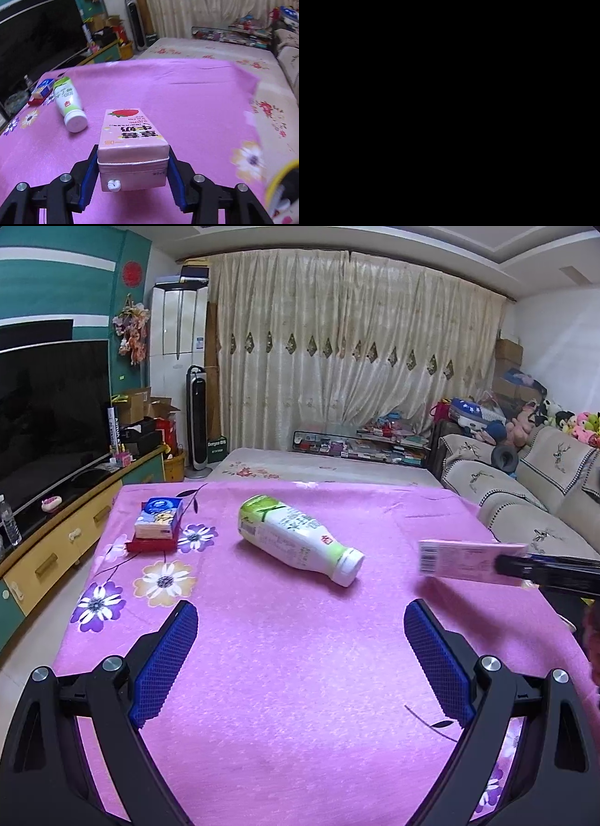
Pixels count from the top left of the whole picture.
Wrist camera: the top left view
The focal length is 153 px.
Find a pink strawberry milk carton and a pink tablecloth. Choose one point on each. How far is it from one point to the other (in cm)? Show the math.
Pink strawberry milk carton: at (131, 145), depth: about 9.5 cm
Pink tablecloth: at (183, 103), depth: about 25.5 cm
Difference across the image: about 9.6 cm
Depth difference = 25.5 - 9.5 = 16.0 cm
Total distance = sqrt(difference across the image^2 + depth difference^2) = sqrt(9.6^2 + 16.0^2) = 18.7 cm
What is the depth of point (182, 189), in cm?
6.7
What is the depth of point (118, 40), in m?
2.11
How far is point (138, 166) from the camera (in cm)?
9.4
